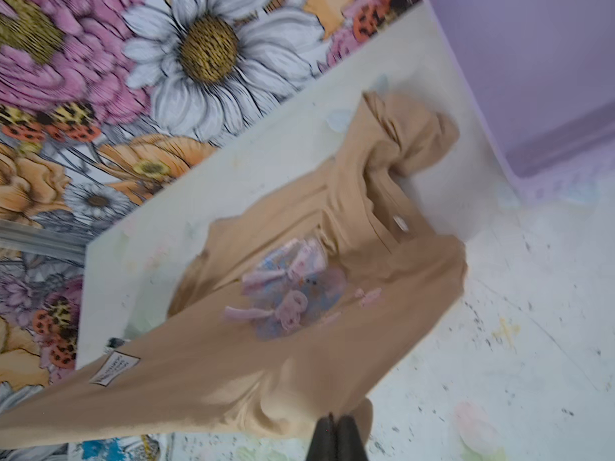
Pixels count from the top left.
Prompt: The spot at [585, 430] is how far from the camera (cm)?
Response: 25.4 cm

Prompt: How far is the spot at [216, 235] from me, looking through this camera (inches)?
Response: 23.2 in

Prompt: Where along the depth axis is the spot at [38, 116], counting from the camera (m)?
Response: 0.572 m

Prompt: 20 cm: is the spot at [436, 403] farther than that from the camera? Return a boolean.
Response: true

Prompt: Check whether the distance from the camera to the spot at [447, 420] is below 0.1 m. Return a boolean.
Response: false

